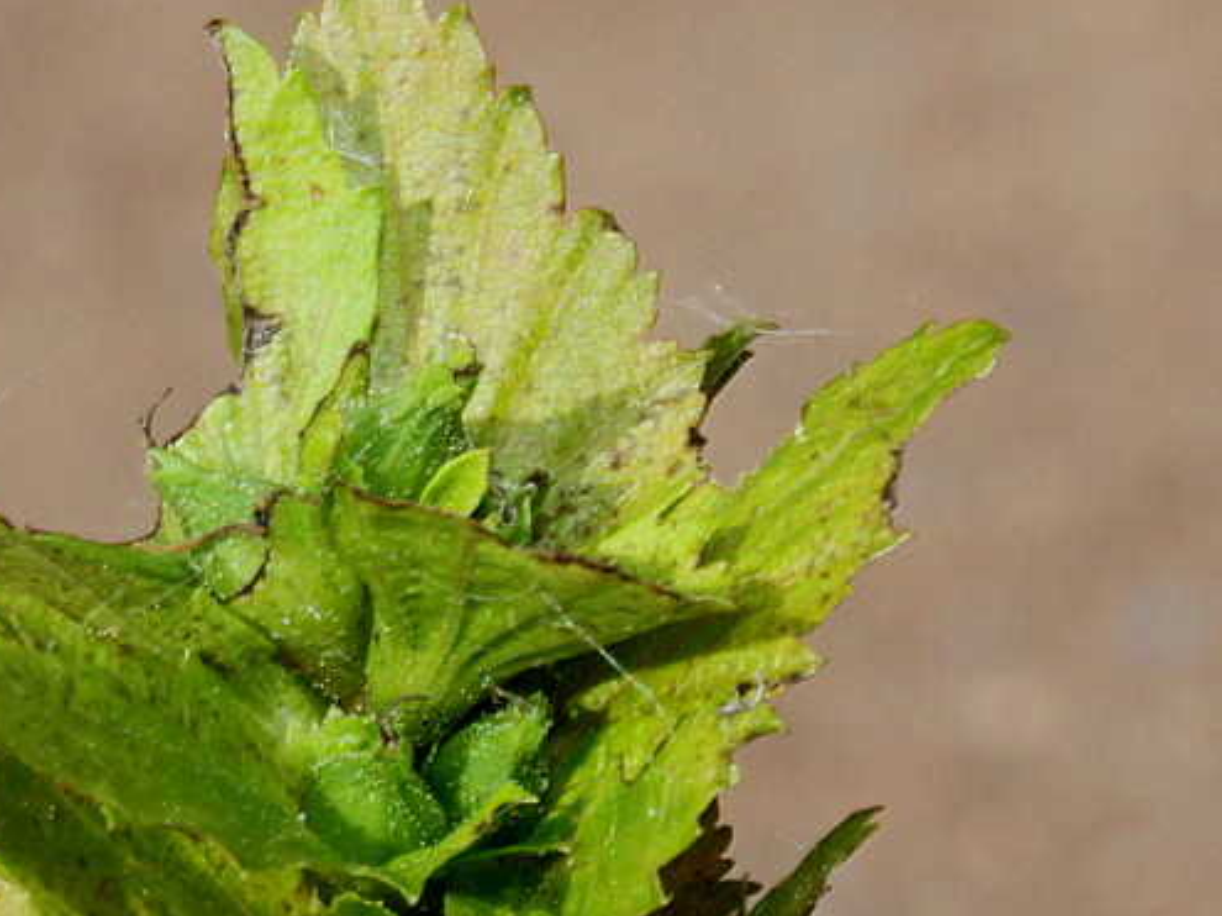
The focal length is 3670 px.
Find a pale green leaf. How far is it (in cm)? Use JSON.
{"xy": [285, 267], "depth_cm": 13.0}
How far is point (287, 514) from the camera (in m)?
0.121
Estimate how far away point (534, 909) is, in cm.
12.4
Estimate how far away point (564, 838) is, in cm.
12.5
